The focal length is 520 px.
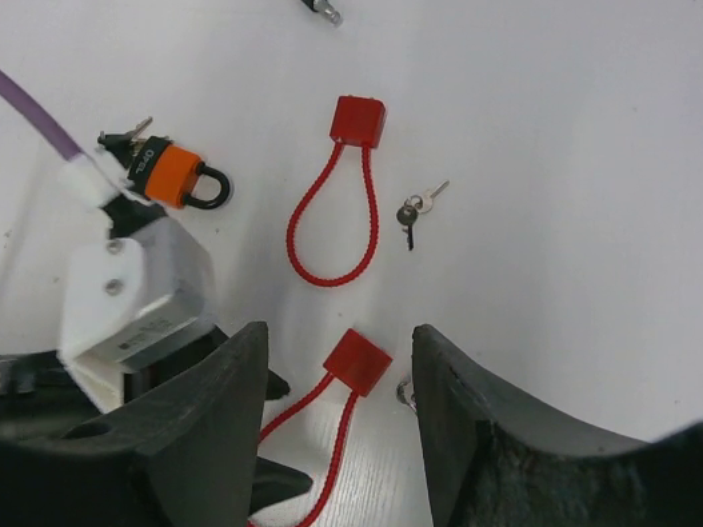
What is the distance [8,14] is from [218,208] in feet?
0.948

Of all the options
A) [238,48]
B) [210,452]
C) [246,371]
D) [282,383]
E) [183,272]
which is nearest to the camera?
[210,452]

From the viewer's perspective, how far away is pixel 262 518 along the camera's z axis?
1.060 ft

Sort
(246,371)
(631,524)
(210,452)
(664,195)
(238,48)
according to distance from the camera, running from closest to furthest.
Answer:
(631,524) < (210,452) < (246,371) < (664,195) < (238,48)

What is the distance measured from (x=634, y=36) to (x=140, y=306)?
390 millimetres

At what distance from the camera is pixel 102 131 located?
0.393m

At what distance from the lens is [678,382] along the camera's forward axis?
316 millimetres

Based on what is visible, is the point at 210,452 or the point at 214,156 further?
the point at 214,156

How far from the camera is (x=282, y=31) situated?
1.374 ft

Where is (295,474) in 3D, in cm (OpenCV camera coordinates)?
(-2.9, 11.0, 26.9)

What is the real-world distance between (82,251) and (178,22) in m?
0.324

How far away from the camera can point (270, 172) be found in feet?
1.268

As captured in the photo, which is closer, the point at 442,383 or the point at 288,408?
the point at 442,383

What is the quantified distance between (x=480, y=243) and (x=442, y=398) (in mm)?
263

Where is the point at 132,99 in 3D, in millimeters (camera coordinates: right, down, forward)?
(-177, -133, 419)

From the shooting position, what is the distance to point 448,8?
405 mm

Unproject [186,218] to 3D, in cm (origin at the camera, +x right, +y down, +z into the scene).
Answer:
(-12.3, -3.4, 38.5)

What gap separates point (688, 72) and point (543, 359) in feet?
0.753

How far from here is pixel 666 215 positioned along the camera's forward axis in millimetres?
344

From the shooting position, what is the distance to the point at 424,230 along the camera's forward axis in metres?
0.361

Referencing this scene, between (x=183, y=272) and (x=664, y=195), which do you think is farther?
(x=664, y=195)

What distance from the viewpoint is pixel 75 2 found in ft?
1.491

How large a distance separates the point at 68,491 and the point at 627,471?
5.0cm
